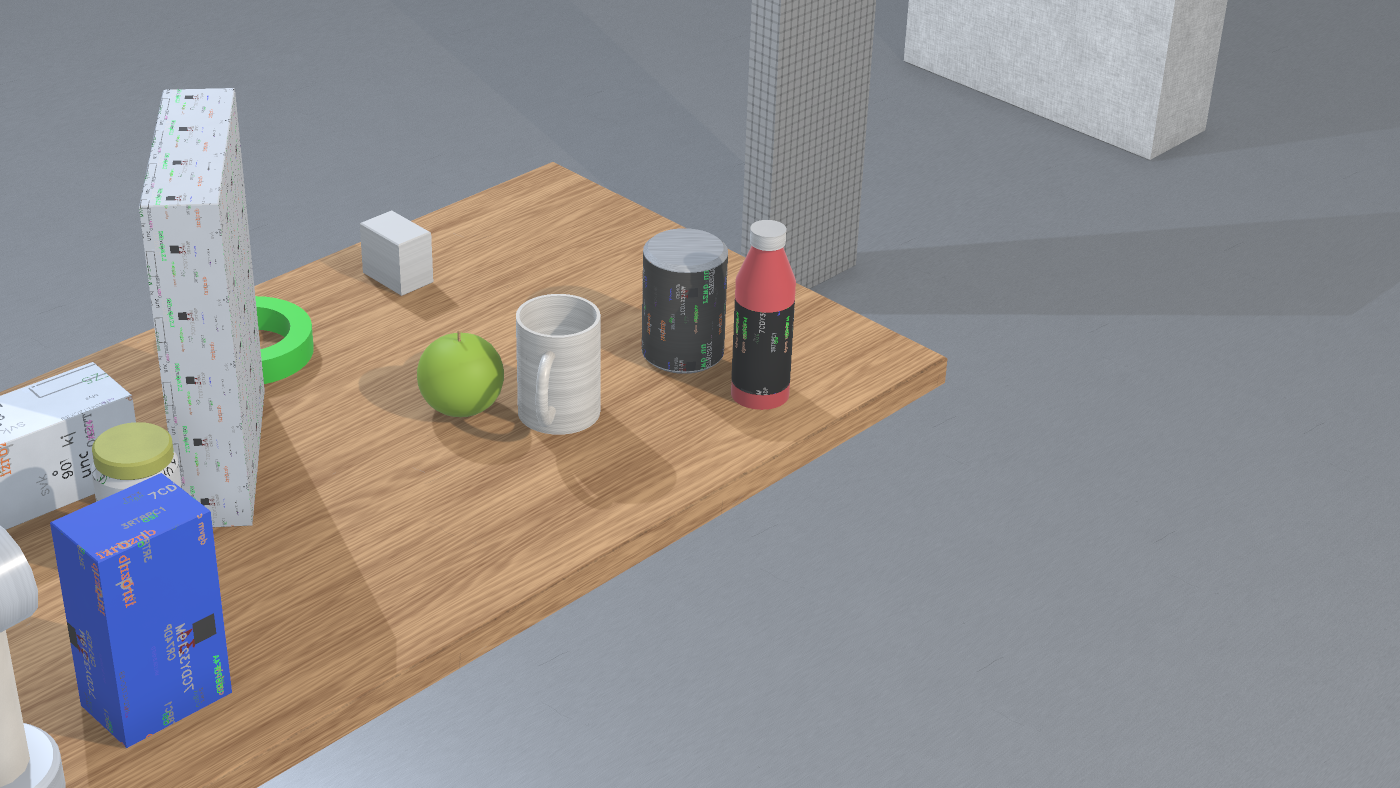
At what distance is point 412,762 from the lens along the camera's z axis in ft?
7.810

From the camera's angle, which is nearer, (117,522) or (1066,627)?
(117,522)

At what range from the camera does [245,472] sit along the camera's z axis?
168.0cm

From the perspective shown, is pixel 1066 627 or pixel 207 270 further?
pixel 1066 627

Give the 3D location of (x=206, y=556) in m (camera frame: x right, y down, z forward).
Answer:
(-0.335, 0.110, 1.469)

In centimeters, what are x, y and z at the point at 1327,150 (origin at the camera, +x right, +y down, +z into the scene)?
(107.7, -41.8, 371.6)

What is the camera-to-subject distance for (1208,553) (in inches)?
107.93

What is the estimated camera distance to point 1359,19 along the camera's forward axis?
4201 millimetres

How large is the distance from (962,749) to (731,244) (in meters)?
1.173

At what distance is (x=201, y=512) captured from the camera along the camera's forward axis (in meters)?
1.452

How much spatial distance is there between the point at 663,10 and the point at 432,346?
242.7 centimetres

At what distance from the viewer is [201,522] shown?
1453mm

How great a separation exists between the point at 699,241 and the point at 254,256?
1.575 metres

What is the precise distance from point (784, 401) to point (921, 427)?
1112 millimetres

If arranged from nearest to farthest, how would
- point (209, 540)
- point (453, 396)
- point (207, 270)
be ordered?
point (209, 540) < point (207, 270) < point (453, 396)

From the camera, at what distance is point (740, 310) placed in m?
1.827

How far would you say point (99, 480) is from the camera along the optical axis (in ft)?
5.230
